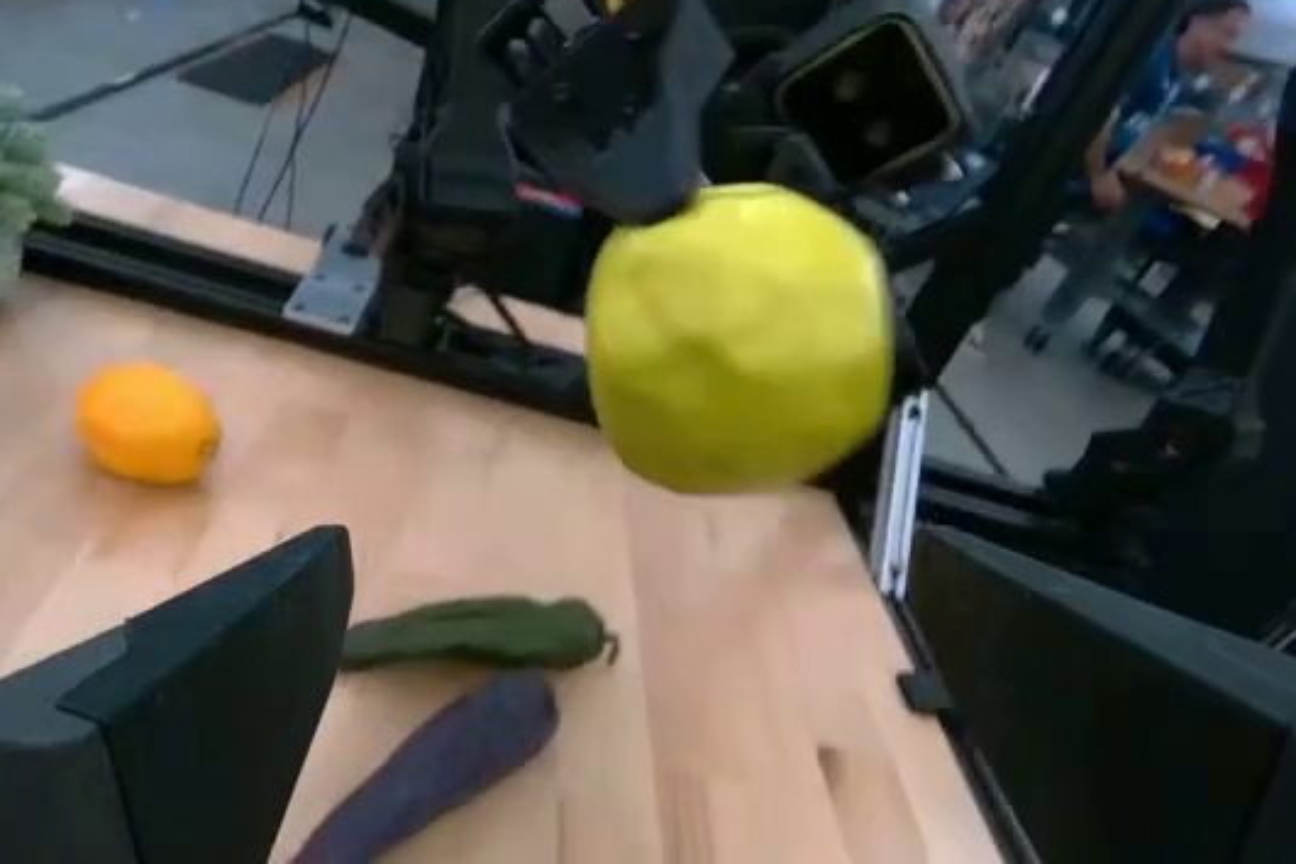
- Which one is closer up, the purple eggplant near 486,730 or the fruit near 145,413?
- The purple eggplant, it seems.
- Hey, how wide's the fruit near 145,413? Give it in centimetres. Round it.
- Something like 7 cm.
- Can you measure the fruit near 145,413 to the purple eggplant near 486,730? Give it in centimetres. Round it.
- That's roughly 23 cm.
